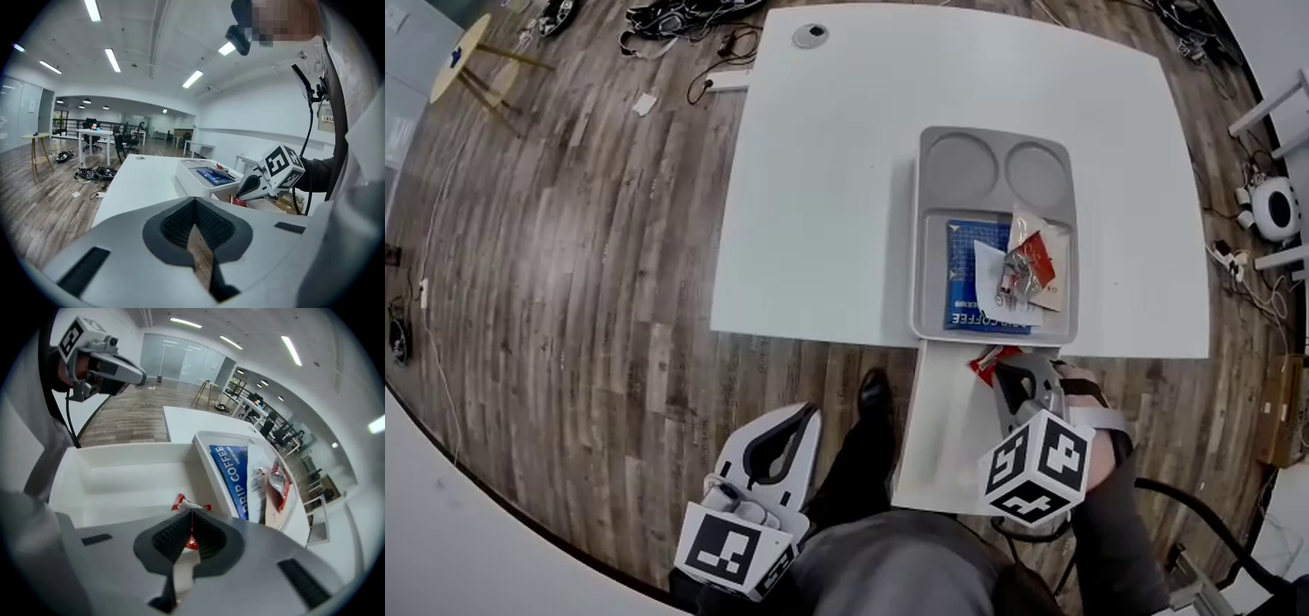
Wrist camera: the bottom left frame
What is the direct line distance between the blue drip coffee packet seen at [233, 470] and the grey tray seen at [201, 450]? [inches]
1.8
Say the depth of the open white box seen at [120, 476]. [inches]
4.8
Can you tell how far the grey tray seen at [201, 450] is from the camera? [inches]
4.5
